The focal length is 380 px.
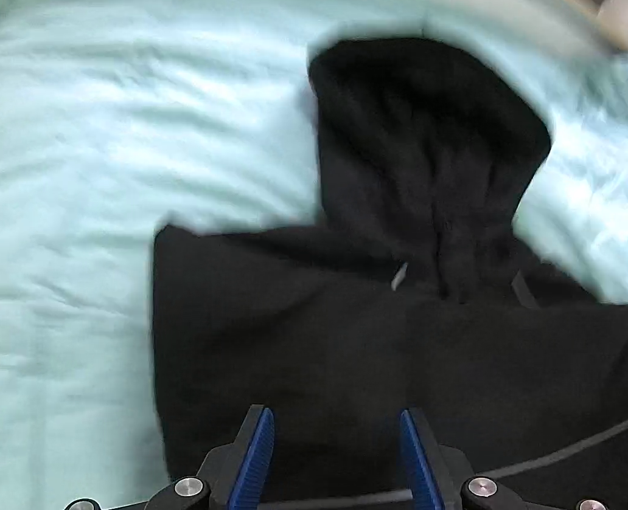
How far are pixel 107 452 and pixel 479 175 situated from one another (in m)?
0.376

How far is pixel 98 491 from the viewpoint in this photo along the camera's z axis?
165mm

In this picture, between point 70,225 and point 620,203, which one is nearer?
point 70,225

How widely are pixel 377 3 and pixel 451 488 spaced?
57.6 centimetres

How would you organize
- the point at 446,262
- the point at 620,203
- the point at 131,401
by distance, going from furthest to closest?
the point at 620,203, the point at 446,262, the point at 131,401

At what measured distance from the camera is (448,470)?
0.233 feet

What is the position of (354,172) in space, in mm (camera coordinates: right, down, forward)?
(31, -67, 295)

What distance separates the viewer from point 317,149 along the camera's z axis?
12.23 inches

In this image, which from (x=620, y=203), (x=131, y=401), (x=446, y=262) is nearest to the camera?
(x=131, y=401)

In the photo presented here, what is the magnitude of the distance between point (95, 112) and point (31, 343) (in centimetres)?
20.9

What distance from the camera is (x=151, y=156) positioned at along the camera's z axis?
278 millimetres

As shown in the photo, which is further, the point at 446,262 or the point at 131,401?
the point at 446,262

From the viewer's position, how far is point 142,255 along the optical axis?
24.2 cm

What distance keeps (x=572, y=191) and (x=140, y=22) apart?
0.563 metres

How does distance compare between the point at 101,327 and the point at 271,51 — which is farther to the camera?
the point at 271,51

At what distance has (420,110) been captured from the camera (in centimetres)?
34.6

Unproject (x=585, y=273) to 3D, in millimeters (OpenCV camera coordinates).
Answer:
(297, 9, 335)

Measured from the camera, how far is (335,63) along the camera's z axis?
0.322 metres

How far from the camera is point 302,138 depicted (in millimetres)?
313

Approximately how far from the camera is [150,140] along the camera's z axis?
285 mm

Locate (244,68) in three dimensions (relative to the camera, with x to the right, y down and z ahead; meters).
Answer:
(-0.071, -0.186, 0.335)

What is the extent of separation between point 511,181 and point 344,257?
203 mm

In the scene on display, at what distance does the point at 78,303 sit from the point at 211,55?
0.866 feet
